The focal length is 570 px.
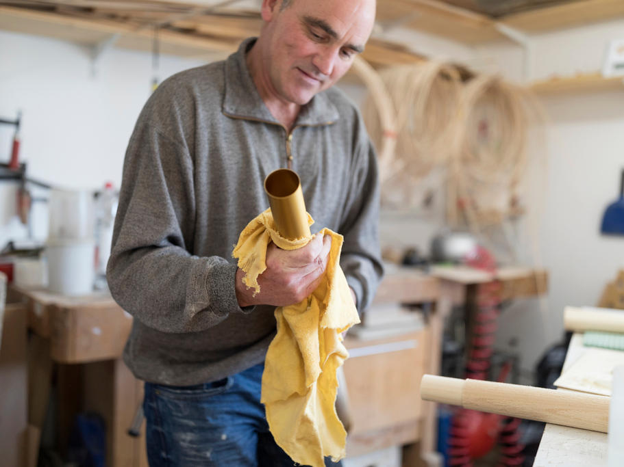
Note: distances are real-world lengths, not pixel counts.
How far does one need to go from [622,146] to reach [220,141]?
2562 mm

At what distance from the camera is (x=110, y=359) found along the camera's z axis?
5.84ft

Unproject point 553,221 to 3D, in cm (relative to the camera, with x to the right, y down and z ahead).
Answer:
(135, -7, 319)

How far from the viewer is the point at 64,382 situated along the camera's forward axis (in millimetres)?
2127

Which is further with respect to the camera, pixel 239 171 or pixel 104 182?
pixel 104 182

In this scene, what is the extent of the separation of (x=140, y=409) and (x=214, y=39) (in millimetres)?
1317

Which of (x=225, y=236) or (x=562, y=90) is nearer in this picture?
(x=225, y=236)

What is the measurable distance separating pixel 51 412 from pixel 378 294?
1.32m

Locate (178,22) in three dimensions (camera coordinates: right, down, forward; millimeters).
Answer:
(-466, -738, 1992)

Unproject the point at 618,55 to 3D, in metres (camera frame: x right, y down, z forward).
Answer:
(1.47, -0.86, 2.74)

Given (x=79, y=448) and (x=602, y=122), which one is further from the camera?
(x=602, y=122)

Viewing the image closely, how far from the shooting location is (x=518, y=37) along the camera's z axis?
3.17m

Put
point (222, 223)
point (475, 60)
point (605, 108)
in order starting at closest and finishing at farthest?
point (222, 223)
point (605, 108)
point (475, 60)

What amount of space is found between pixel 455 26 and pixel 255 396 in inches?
105

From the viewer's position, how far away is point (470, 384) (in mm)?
804

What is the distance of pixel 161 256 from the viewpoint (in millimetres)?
880

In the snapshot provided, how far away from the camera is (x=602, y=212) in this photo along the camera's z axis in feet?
9.76

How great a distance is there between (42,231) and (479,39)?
2654mm

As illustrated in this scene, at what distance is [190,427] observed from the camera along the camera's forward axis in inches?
39.9

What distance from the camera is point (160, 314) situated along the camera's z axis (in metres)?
0.88

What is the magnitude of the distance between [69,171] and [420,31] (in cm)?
209

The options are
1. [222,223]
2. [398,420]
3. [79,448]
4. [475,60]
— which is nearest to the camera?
[222,223]

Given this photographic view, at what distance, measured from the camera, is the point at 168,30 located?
2024 mm
